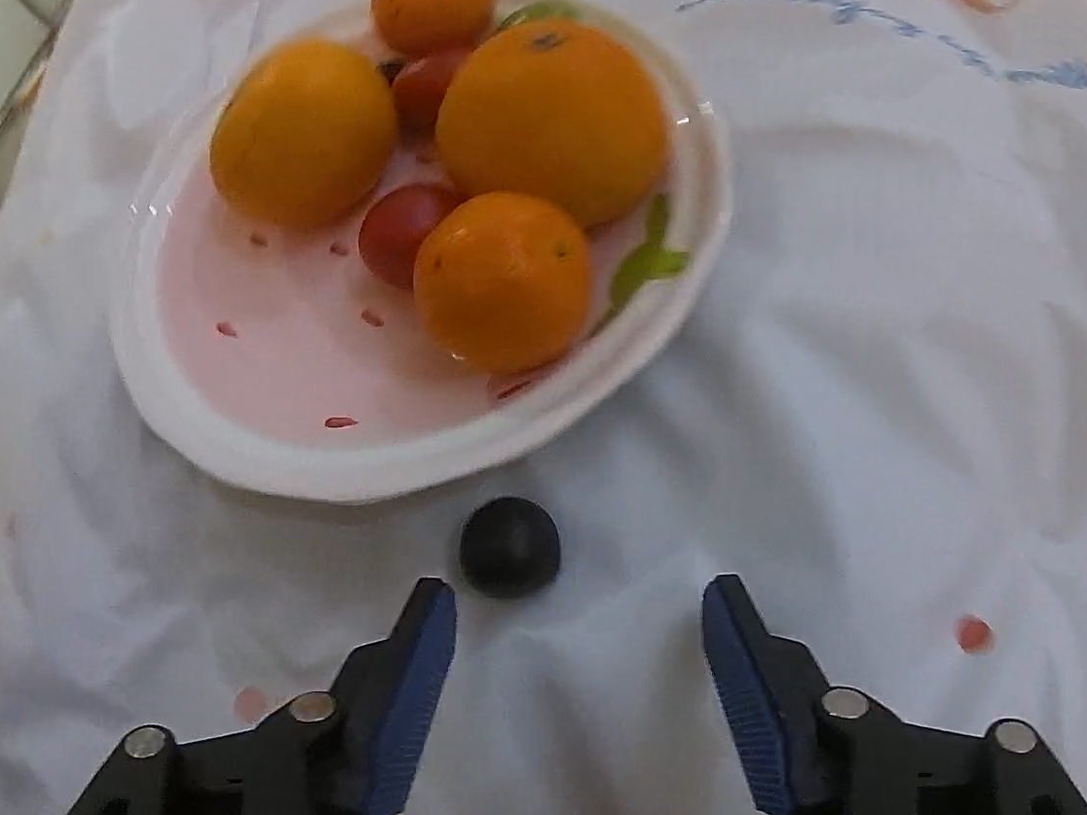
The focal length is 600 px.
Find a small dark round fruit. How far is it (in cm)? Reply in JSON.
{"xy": [507, 549], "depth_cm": 13.6}
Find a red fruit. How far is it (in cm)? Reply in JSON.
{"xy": [421, 84], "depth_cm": 16.3}
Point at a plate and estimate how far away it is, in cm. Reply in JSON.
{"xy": [291, 374], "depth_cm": 16.1}
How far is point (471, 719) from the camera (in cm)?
13.2
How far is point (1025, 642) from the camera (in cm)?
11.4
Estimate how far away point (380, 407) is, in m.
0.155
